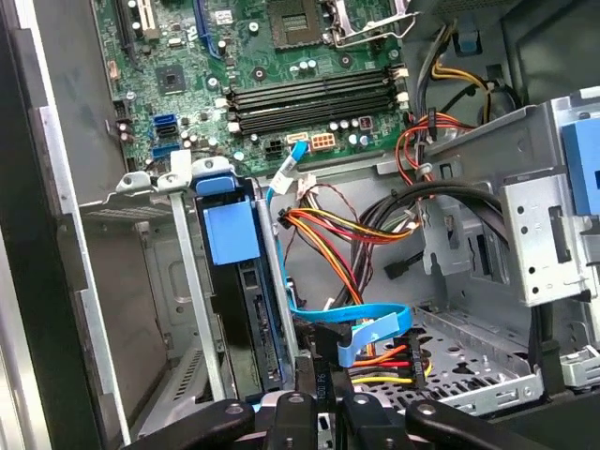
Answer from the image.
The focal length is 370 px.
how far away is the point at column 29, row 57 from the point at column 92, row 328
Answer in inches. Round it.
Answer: 5in
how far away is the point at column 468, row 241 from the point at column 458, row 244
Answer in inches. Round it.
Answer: 2in
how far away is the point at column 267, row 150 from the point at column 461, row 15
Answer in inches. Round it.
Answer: 8in
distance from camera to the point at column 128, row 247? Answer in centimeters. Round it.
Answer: 28cm
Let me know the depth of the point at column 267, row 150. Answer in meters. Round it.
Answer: 0.31m
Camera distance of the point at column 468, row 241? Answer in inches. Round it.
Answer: 13in
